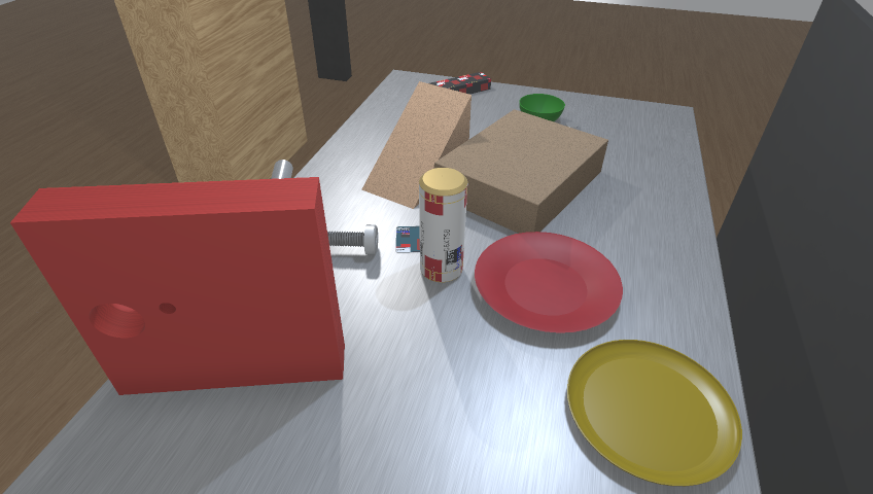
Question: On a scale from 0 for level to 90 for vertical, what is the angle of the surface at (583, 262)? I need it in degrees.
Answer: 22

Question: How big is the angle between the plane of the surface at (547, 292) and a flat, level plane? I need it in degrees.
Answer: 0

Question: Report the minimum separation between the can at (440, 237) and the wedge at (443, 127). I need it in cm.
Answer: 11

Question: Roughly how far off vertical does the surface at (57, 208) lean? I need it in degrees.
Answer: 90

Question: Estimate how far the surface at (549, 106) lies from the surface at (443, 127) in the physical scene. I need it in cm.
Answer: 28

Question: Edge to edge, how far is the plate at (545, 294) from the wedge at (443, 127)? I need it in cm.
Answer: 14

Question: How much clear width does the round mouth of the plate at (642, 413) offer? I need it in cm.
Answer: 15

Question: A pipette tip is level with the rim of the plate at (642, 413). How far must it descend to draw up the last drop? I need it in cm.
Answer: 1

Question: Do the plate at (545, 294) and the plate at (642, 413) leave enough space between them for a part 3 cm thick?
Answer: No.

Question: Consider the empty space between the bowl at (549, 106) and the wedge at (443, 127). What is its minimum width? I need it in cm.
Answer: 15

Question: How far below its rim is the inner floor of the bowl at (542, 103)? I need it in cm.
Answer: 4

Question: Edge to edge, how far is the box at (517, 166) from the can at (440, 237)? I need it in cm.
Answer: 10

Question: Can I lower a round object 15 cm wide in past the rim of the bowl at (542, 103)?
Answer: No.

